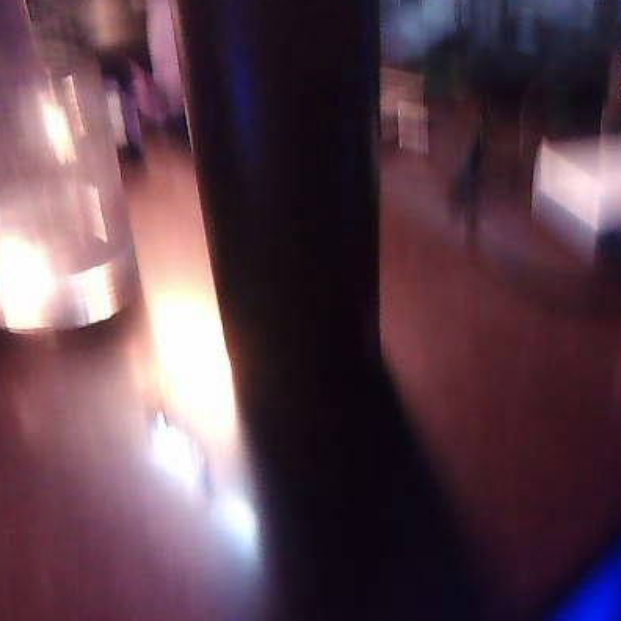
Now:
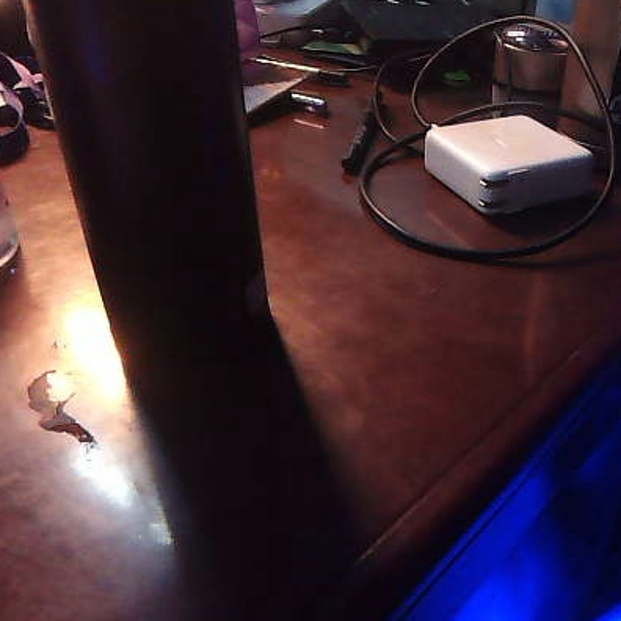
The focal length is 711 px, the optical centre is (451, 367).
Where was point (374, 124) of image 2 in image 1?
[479, 156]
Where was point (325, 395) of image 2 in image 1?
[429, 436]
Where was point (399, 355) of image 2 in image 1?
[503, 398]
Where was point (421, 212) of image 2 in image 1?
[525, 249]
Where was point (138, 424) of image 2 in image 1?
[249, 452]
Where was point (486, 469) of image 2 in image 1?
[593, 529]
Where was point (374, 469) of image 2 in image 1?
[477, 519]
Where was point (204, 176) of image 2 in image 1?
[333, 215]
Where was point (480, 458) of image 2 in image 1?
[587, 517]
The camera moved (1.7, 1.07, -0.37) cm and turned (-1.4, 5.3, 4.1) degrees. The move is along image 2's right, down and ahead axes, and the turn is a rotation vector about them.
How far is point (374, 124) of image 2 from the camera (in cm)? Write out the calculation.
In image 1: (479, 156)
Lens distortion: small
Corrected for the turn = (479, 156) rotated by (1.4, -5.3, -4.1) degrees = (397, 137)
Shift in x = 397 - 374 = 23 px
Pixels from centre = 397 - 451 = -54 px
Depth = (focal length · move right - pixels from centre · move ahead) / shift = (711 · 1.7 - (-54) · (-0.37)) / 23 = (1208.7 - 19.98) / 23 = 1188.72 / 23 = 51.7 cm
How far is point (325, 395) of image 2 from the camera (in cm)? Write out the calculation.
In image 1: (429, 436)
Lens distortion: small
Corrected for the turn = (429, 436) rotated by (1.4, -5.3, -4.1) degrees = (367, 423)
Shift in x = 367 - 325 = 42 px
Pixels from centre = 367 - 451 = -84 px
Depth = (focal length · move right - pixels from centre · move ahead) / shift = (711 · 1.7 - (-84) · (-0.37)) / 42 = (1208.7 - 31.08) / 42 = 1177.62 / 42 = 28.0 cm
